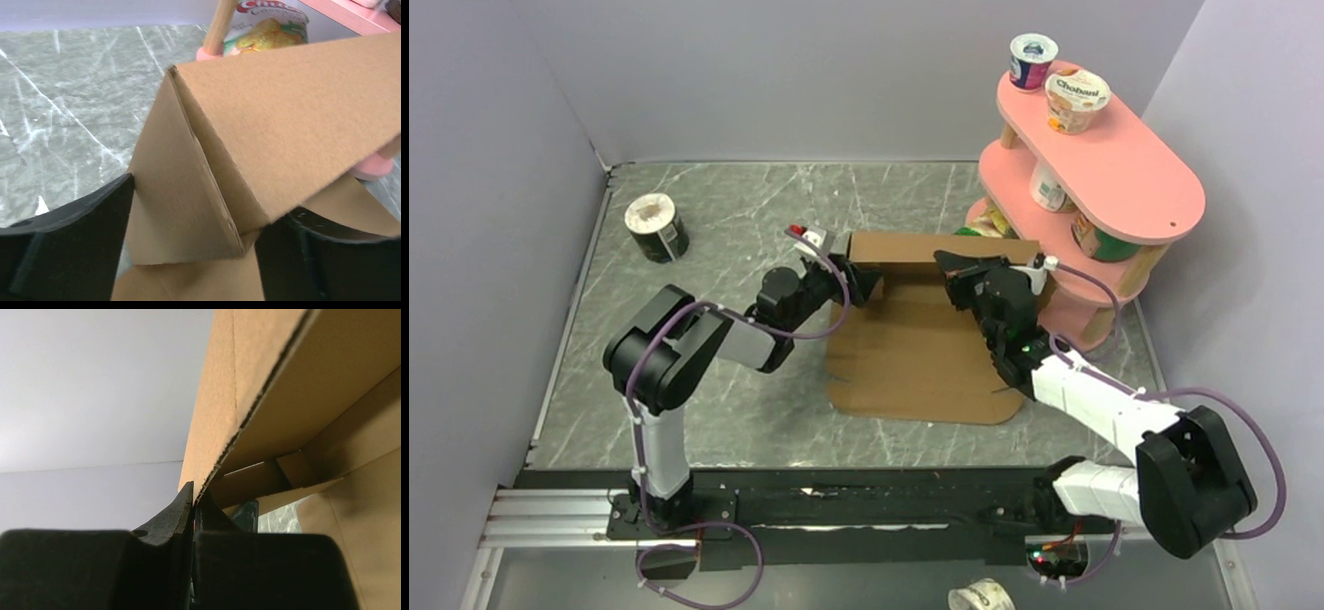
Is the spot at (268, 23) out past 29 centimetres from the camera?
Yes.

Which of the spot at (124, 12) and the card at (301, 106) is the camera farther from?
The spot at (124, 12) is the more distant one.

i need the depth for the spot at (10, 217)
In centimetres, please. Roughly is fine.
Roughly 21 centimetres from the viewpoint.

What's the camera depth reading for the spot at (262, 125)? In centimetres, please. Roughly is fine.
I'd say 9 centimetres.

From the camera, how far is the spot at (203, 77)? In centimetres, please. Roughly is fine.
Close to 9 centimetres.

quick q: the spot at (228, 28) farther from cam than the spot at (121, 173)?
Yes.

Please estimate how far the spot at (121, 173) lies from the card at (301, 106). In centimetres, please. Roughly is fine.
Looks like 22 centimetres.

